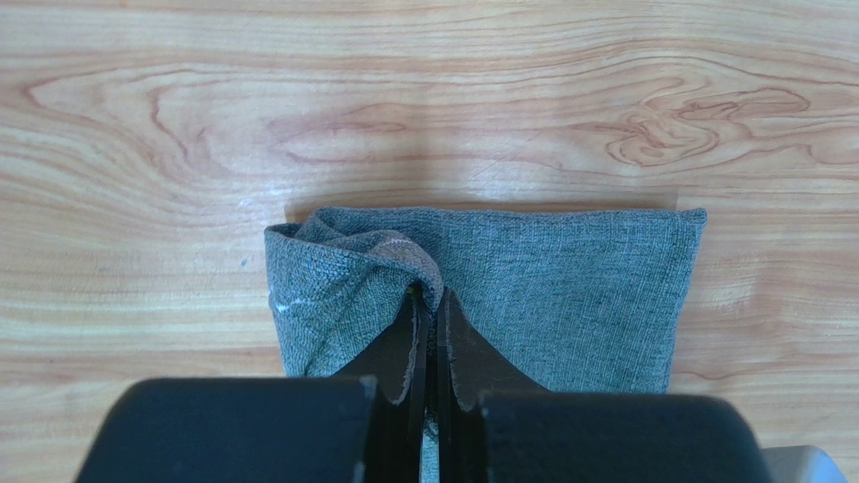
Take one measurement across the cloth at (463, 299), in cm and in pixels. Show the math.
Actual size ≈ 17.2 cm
Opposite edges: (270, 298), (683, 301)
Apparent size = sqrt((683 - 270)^2 + (301 - 298)^2) = 413 px
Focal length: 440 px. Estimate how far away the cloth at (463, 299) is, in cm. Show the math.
Depth = focal length * actual size / apparent size = 440 * 17.2 / 413 = 18.3 cm
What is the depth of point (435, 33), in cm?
15.3
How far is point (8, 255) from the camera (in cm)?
16.5
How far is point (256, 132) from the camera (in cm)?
15.9
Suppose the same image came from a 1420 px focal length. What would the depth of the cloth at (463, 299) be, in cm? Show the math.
Depth = focal length * actual size / apparent size = 1420 * 17.2 / 413 = 59.1 cm
